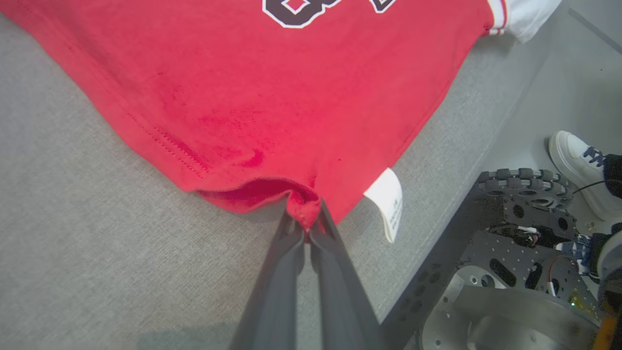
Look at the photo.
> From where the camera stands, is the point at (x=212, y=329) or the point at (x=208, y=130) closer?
The point at (x=212, y=329).
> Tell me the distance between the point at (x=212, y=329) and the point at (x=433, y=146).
0.194 m.
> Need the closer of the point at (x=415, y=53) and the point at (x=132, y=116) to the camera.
The point at (x=132, y=116).
